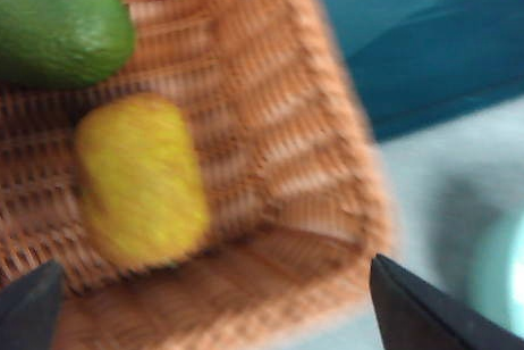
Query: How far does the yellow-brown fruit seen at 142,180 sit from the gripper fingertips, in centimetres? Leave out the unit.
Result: 8.4
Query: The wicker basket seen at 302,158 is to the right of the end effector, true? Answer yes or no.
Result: Yes
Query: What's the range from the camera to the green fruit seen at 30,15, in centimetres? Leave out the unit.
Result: 19.9
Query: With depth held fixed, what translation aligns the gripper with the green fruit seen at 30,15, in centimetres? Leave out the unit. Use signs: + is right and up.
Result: (-7.4, +4.9)
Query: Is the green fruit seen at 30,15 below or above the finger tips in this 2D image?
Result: Above
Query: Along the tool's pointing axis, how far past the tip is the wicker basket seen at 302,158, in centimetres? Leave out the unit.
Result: 11.9
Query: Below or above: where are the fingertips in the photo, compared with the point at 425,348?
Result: Above
